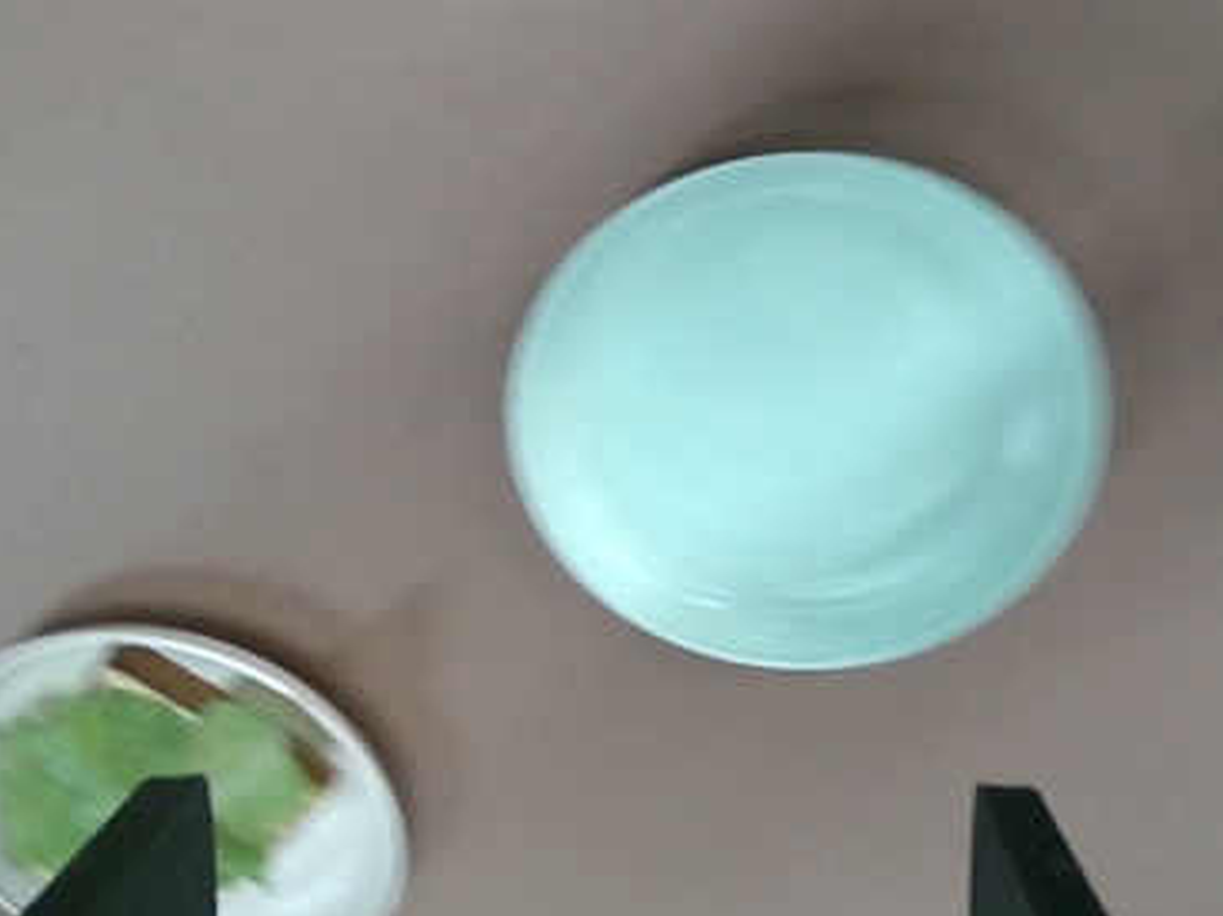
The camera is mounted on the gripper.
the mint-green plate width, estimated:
20.3 centimeters.
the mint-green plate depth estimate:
45.7 centimeters.
